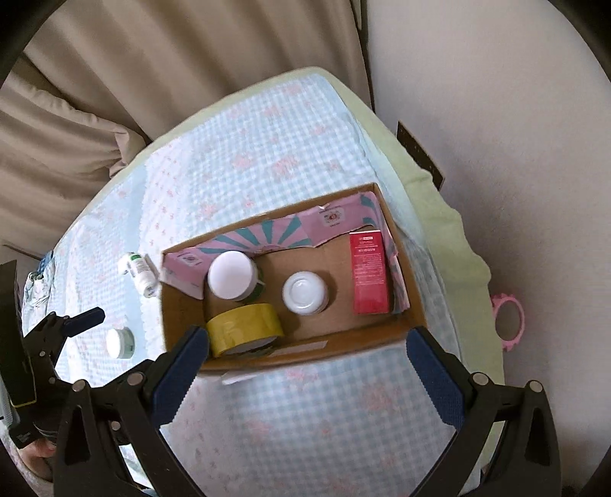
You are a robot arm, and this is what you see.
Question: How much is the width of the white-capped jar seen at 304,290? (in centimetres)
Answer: 5.7 cm

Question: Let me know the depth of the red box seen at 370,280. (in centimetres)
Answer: 27.6 cm

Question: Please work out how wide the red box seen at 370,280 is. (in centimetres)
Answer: 4.2 cm

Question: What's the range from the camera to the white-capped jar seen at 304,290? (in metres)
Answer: 0.290 m

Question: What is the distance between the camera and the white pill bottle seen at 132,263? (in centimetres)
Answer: 40.4 cm

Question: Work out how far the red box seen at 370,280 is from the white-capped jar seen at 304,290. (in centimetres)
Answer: 8.2 cm

